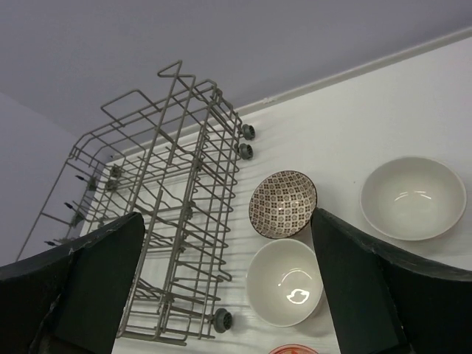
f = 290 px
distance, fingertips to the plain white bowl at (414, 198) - 34.7 cm
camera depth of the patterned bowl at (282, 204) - 50.9 cm
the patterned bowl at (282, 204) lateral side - right
